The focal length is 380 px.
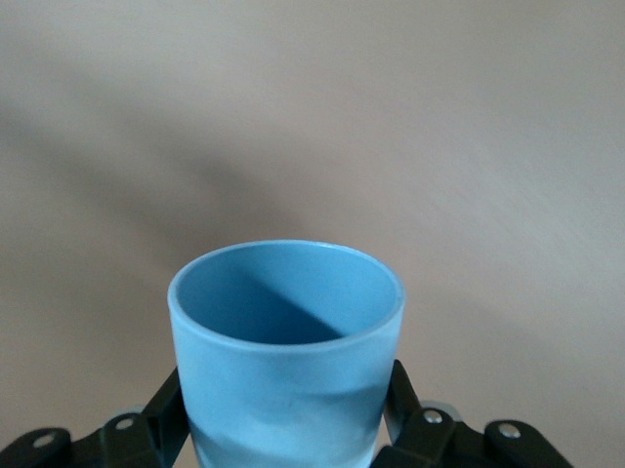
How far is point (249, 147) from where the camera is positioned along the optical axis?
1.114ft

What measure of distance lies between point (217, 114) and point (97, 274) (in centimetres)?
20.9

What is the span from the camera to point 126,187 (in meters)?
0.365

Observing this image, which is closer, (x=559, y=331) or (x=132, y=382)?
(x=559, y=331)

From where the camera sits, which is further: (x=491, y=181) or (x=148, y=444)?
(x=491, y=181)

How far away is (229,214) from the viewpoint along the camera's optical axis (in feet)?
1.160

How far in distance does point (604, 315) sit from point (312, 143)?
288 millimetres

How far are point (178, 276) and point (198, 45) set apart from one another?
10.98 inches

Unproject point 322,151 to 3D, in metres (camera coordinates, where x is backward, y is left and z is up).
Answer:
(-0.330, -0.007, 0.073)

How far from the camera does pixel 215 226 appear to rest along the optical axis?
14.08 inches

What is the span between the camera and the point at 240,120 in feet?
1.104

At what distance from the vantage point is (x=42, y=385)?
1.392 feet

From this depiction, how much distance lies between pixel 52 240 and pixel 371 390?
402mm

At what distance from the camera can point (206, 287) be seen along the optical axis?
0.143 metres

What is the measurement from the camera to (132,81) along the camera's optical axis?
0.346 m

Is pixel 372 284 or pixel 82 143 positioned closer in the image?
pixel 372 284

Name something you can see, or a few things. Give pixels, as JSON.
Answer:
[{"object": "cup", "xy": [285, 342]}]

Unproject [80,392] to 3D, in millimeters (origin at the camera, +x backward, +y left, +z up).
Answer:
(-418, 262, -176)
